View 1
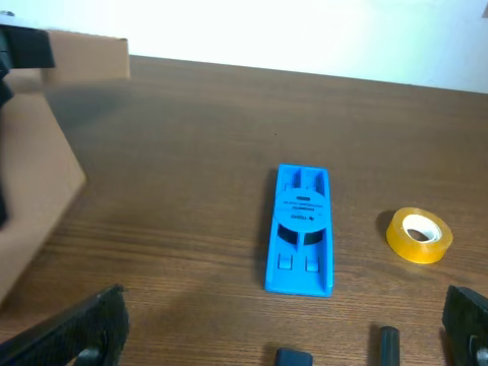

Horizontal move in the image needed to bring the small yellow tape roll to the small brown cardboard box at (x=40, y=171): left.
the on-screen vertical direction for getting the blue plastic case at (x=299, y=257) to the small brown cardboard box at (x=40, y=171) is up
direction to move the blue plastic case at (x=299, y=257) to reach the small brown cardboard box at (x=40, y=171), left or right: left
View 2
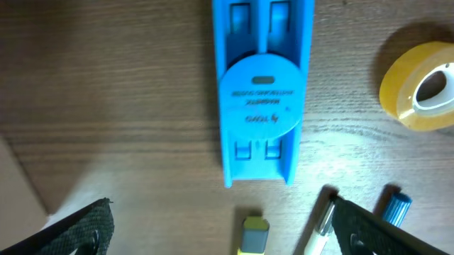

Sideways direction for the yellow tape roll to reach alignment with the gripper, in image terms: left.
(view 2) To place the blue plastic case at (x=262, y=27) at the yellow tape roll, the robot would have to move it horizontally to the right in the image.
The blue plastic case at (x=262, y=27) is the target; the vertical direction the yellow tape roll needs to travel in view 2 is up.
